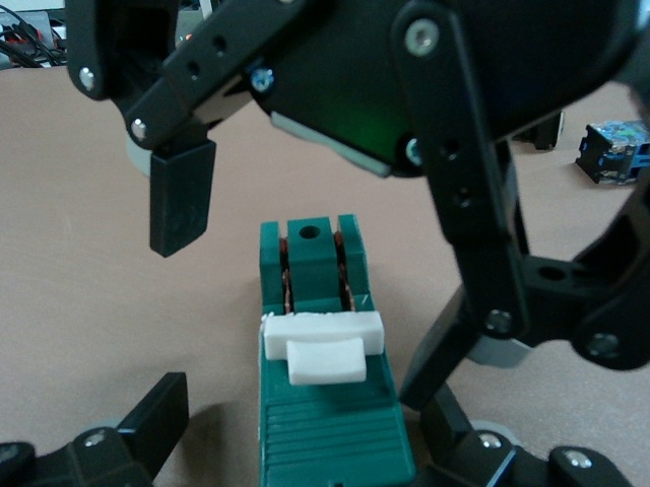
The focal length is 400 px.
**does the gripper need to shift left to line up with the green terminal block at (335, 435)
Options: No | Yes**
No

